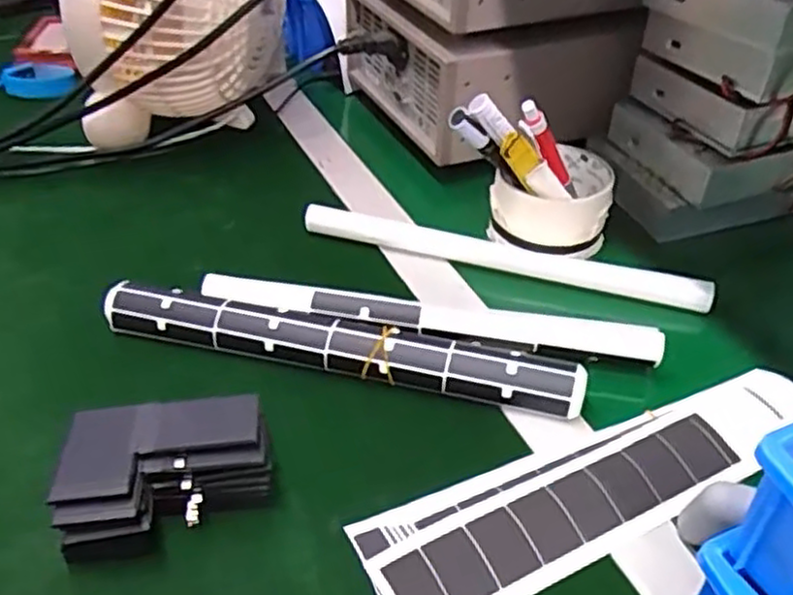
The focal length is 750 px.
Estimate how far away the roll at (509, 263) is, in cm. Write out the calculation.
Edges: (304, 216), (713, 299)
Real span: about 29.4 cm
Span in pixels = sqrt((713 - 304)^2 + (299 - 216)^2) = 417 px
Distance = focal length * real span / span in pixels = 750 * 29.4 / 417 = 52.9 cm
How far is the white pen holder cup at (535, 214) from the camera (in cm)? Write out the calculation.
Edges: (488, 200), (613, 200)
Real span: about 9.2 cm
Span in pixels = 613 - 488 = 125 px
Distance = focal length * real span / span in pixels = 750 * 9.2 / 125 = 55.2 cm
